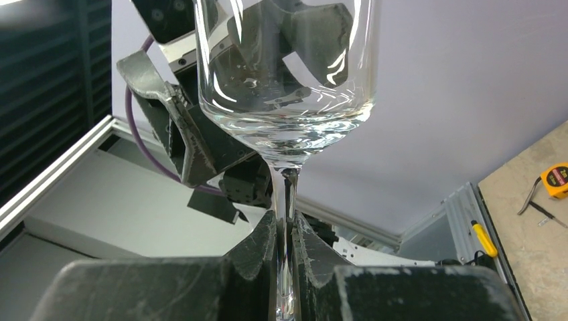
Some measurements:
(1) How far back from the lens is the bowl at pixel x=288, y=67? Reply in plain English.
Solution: The camera is separated from the bowl at pixel x=288, y=67 by 97 mm.
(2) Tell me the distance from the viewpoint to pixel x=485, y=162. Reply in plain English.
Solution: Judging by eye, pixel x=485, y=162 is 679 mm from the camera.
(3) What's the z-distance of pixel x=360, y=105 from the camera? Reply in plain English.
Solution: The distance from the camera to pixel x=360, y=105 is 105 mm.
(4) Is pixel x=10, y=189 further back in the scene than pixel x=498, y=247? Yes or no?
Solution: yes
